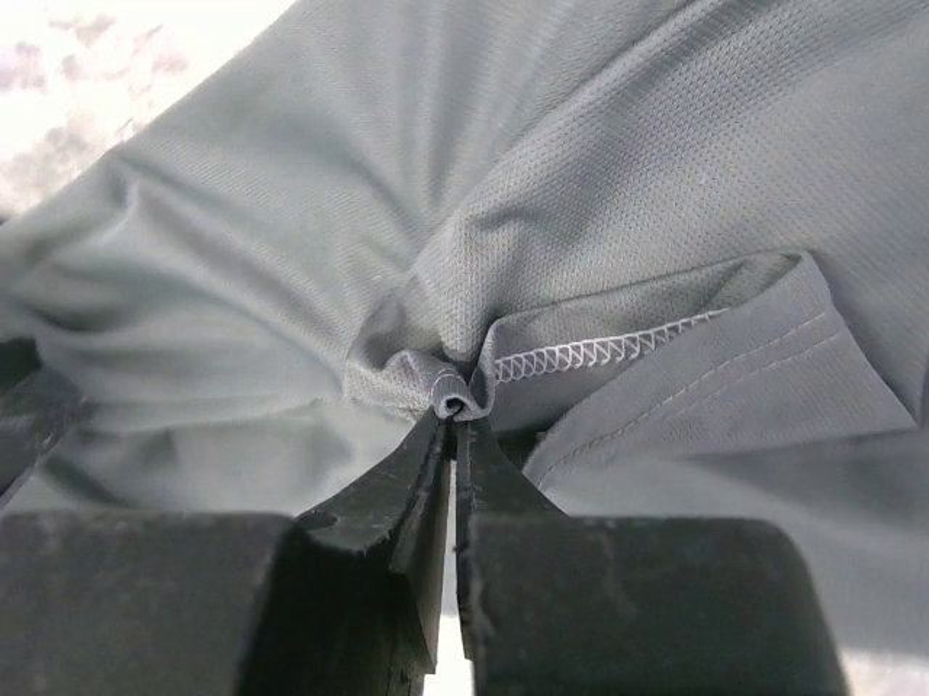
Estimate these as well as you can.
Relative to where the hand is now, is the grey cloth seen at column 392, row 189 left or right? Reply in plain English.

The answer is left.

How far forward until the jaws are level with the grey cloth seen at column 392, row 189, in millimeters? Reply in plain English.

Close to 59mm.

